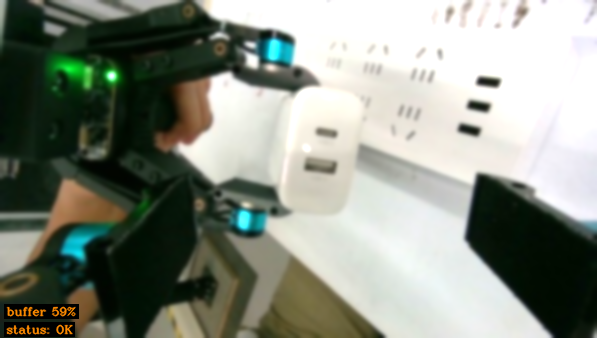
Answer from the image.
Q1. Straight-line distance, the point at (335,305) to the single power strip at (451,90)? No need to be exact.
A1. around 37 centimetres

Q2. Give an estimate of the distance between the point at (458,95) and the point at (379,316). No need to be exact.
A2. around 17 centimetres

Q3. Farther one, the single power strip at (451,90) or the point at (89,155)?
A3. the single power strip at (451,90)

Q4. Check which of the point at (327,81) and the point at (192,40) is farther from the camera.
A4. the point at (327,81)

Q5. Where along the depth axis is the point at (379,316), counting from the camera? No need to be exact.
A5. around 24 centimetres

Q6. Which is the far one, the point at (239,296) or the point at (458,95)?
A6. the point at (239,296)

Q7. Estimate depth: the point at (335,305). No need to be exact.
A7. around 46 centimetres

